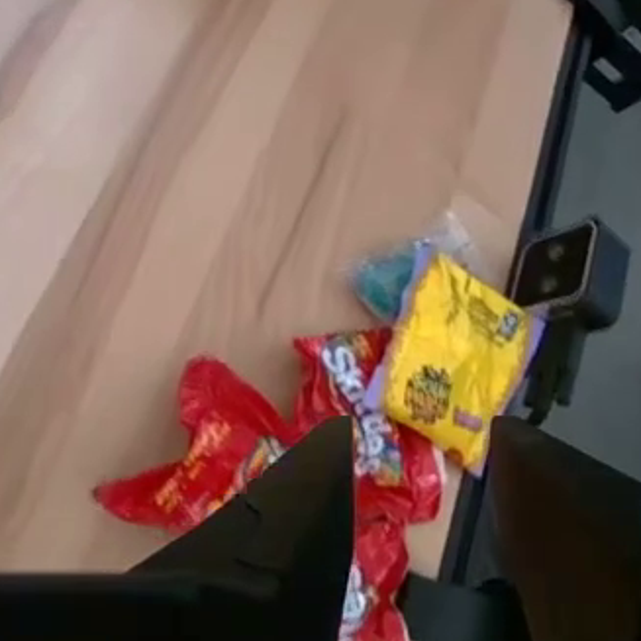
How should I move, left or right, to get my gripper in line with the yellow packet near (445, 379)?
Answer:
right
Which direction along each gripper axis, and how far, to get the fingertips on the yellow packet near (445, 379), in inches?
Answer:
1 right, 2 down, 6 forward
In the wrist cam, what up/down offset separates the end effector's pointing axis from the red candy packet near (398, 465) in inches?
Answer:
3 down
